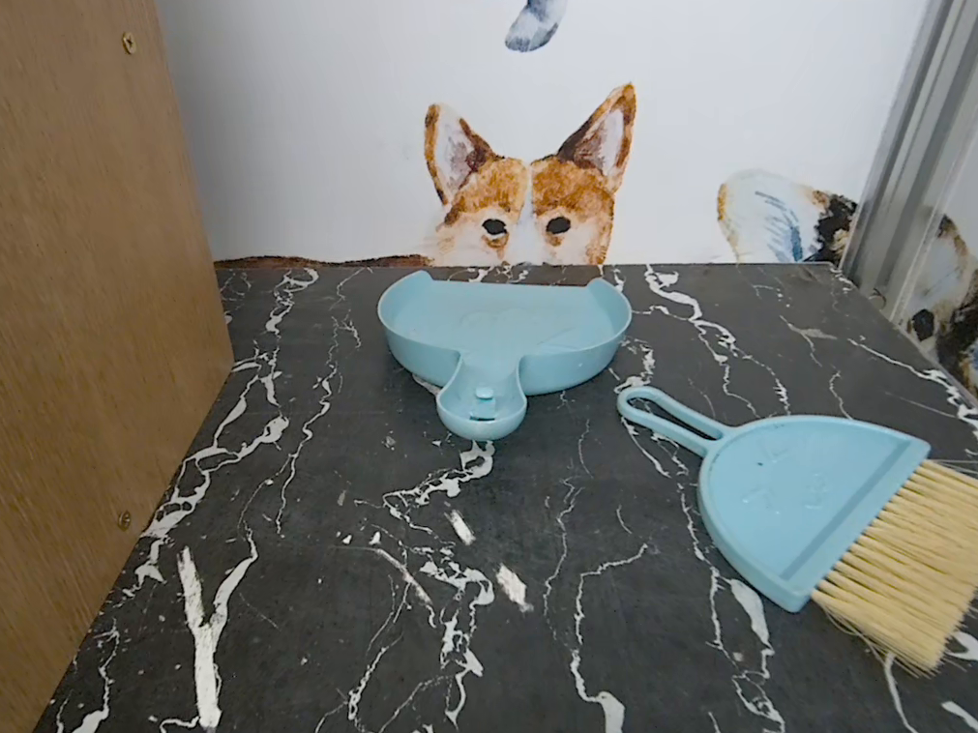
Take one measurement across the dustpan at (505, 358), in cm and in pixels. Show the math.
Physical span ≈ 11.9 cm
Edges: (392, 353), (609, 363)
Span in the image = sqrt((609 - 392)^2 + (363 - 353)^2) = 217 px
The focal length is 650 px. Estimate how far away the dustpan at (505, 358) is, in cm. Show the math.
Distance = focal length * physical span / span in the image = 650 * 11.9 / 217 = 35.6 cm
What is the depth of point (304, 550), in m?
0.28
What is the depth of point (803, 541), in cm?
25.9
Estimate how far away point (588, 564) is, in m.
0.27
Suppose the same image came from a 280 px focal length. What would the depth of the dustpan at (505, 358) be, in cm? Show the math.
Distance = focal length * physical span / span in the image = 280 * 11.9 / 217 = 15.4 cm
